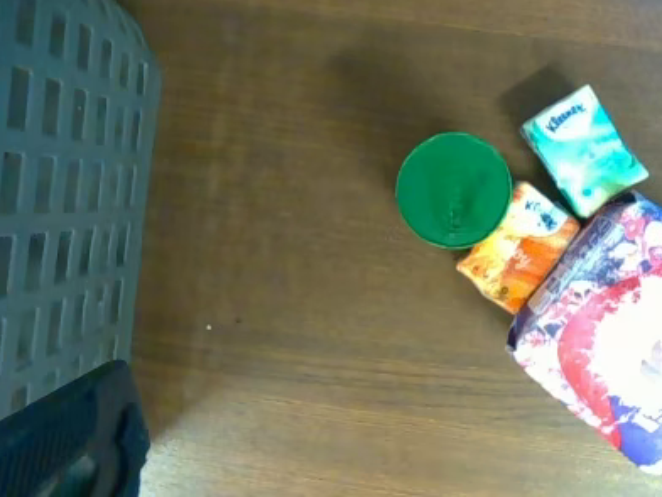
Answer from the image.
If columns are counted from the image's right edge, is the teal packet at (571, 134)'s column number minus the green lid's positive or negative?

negative

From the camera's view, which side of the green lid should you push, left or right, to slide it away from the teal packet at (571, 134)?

right

